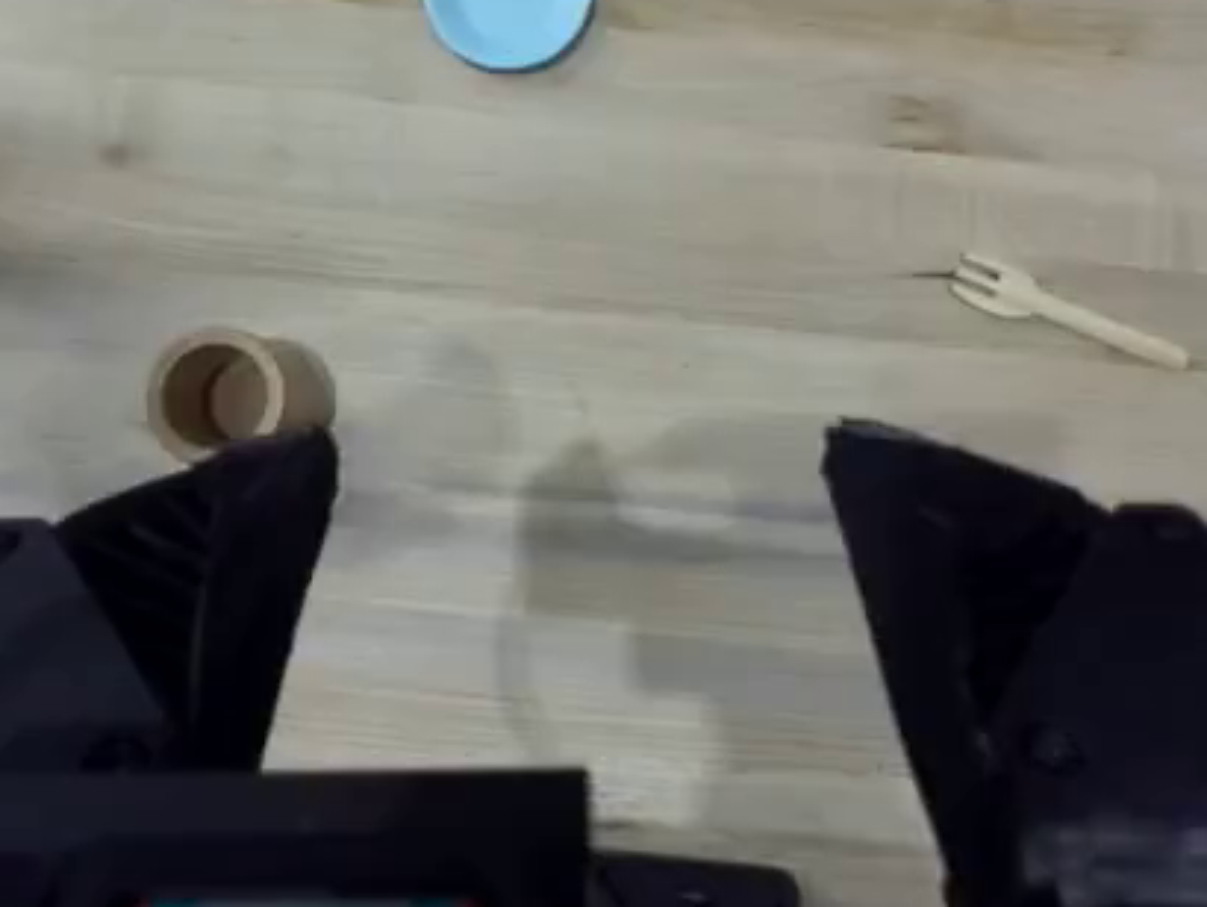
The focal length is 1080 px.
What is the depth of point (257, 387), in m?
0.483
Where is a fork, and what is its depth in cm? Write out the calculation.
Location: (993, 287)
Opposite edges: (956, 270), (1180, 367)
Apparent size = sqrt((1180 - 956)**2 + (367 - 270)**2) = 244 px
True size ~ 11.2 cm
Depth = focal length * true size / apparent size = 1080 * 11.2 / 244 = 49.6 cm
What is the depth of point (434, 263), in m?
0.506
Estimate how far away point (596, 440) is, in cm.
49.9
